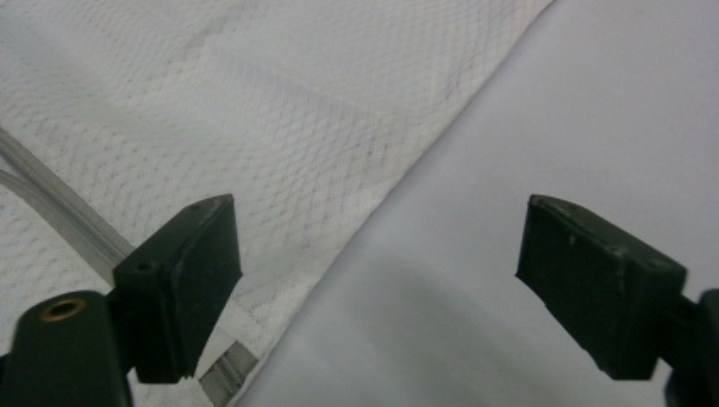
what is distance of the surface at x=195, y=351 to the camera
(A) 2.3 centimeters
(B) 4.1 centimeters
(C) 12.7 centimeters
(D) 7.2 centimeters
(D)
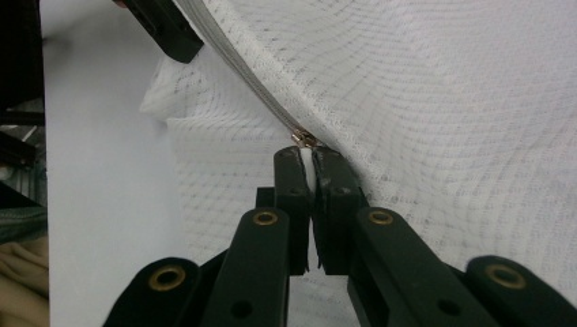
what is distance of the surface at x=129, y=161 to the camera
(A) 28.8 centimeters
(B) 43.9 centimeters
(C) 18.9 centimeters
(C)
